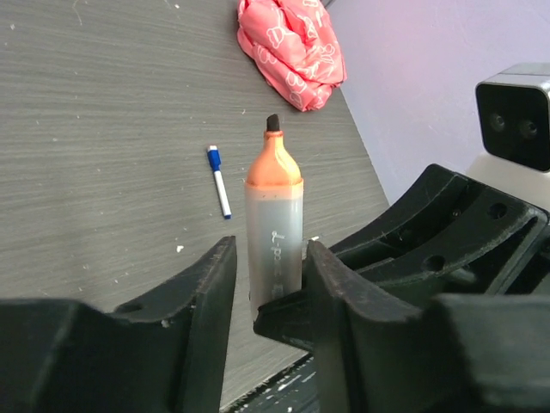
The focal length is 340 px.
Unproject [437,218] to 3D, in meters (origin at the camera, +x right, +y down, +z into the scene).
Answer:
(0.082, 0.006, 0.168)

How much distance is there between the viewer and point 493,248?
0.451 feet

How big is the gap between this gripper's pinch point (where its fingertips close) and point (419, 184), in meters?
0.089

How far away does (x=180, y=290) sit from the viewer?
87 mm

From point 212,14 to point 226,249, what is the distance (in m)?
0.622

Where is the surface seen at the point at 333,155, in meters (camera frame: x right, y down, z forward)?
(0.118, -0.107, 0.690)

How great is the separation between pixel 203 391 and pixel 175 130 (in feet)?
1.441

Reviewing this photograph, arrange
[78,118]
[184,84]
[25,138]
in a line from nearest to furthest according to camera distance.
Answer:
[25,138] < [78,118] < [184,84]

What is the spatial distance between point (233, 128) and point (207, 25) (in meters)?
0.210

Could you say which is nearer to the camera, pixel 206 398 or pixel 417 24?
pixel 206 398

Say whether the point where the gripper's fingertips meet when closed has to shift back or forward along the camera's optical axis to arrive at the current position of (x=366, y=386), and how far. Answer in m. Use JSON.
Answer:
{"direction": "back", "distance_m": 0.085}

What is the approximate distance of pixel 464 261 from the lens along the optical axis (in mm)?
133

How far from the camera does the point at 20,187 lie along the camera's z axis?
13.16 inches

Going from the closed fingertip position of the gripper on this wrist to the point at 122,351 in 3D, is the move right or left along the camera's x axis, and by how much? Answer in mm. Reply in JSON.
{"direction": "left", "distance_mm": 19}

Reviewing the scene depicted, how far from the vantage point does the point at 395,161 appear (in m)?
0.792

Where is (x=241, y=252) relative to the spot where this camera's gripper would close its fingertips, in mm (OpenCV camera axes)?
(-44, 45, 322)

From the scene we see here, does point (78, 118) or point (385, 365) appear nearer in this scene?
point (385, 365)

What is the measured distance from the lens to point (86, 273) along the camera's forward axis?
1.128 ft

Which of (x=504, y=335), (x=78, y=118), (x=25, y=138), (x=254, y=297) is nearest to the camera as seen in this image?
(x=504, y=335)

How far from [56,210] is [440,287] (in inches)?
14.30

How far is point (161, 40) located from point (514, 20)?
0.613m

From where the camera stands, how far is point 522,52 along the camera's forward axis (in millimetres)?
593

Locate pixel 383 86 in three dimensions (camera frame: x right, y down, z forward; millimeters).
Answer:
(254, -284, 785)

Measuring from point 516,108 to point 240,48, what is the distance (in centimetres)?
56.6

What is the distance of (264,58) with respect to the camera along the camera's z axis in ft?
1.994

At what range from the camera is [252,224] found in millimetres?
138
